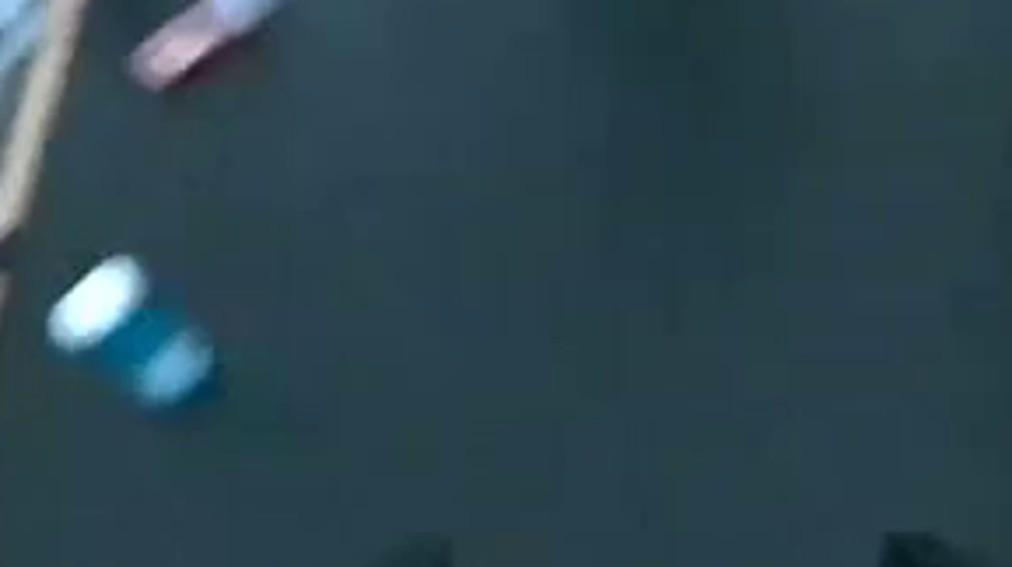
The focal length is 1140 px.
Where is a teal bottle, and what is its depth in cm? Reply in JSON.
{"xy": [131, 334], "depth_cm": 43.3}
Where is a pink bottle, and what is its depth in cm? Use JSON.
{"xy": [204, 19], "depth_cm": 57.9}
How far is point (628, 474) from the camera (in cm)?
39.3
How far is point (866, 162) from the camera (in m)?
0.425
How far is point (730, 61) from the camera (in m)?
0.471
